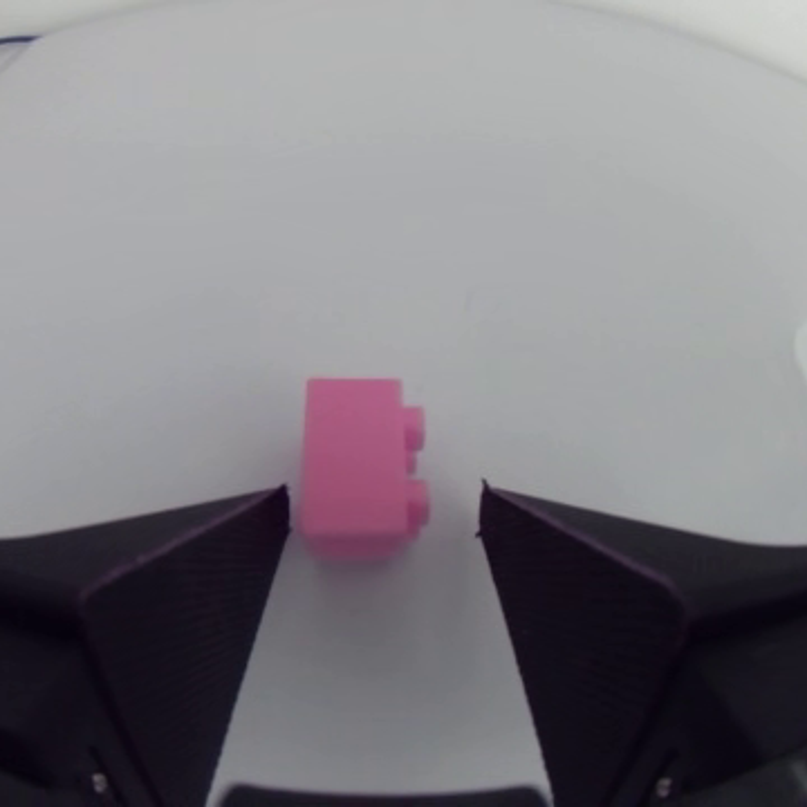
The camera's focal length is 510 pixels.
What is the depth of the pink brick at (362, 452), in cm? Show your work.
Actual size ≈ 3.5 cm
Edges: (362, 379), (362, 559)
Apparent size = 559 - 379 = 180 px
Depth = focal length * actual size / apparent size = 510 * 3.5 / 180 = 9.9 cm
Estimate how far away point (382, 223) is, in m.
0.166
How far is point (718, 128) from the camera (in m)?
0.229
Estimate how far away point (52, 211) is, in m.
0.170
